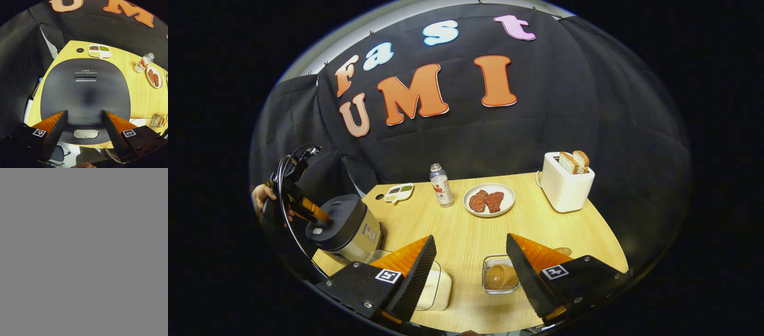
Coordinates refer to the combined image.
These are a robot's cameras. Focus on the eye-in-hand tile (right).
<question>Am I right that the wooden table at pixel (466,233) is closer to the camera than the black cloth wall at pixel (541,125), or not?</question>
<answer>yes</answer>
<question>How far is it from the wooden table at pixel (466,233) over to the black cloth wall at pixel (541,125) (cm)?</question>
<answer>63.0 cm</answer>
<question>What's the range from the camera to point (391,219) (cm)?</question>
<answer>55.3 cm</answer>
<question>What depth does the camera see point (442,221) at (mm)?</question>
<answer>510 mm</answer>
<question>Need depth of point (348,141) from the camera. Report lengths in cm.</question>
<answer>77.7 cm</answer>
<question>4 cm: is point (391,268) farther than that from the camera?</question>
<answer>yes</answer>
